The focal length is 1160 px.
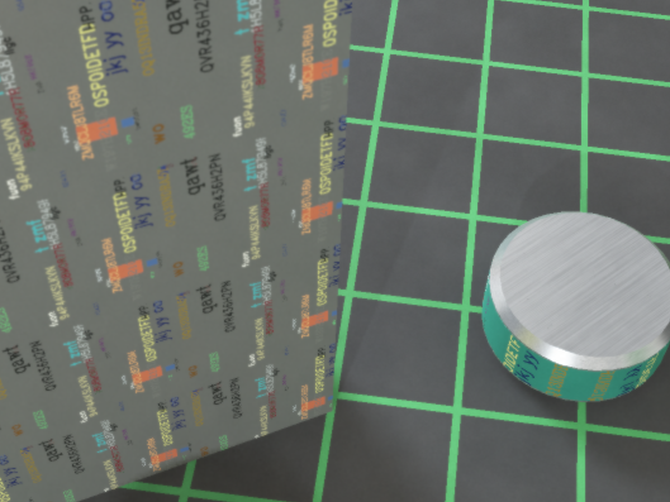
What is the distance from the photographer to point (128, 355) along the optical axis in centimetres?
40.6

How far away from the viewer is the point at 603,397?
50.2 cm

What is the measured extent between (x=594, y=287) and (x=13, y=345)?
0.251 meters

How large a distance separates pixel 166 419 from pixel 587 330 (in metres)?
0.179

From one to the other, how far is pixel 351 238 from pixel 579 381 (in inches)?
5.24

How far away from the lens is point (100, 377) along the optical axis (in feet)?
1.345

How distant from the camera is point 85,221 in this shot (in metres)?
0.343

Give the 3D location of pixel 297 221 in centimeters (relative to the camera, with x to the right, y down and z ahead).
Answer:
(-1.3, -1.0, 38.4)

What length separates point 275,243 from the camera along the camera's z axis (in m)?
0.389

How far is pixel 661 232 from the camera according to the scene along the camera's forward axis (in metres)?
0.566

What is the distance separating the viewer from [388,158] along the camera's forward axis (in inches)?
23.22

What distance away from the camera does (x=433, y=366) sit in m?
0.517

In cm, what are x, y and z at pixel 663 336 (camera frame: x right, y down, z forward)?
(13.9, 3.7, 48.9)

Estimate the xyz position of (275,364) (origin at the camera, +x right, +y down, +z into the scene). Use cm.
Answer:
(-2.3, 4.4, 45.1)

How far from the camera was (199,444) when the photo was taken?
477 mm
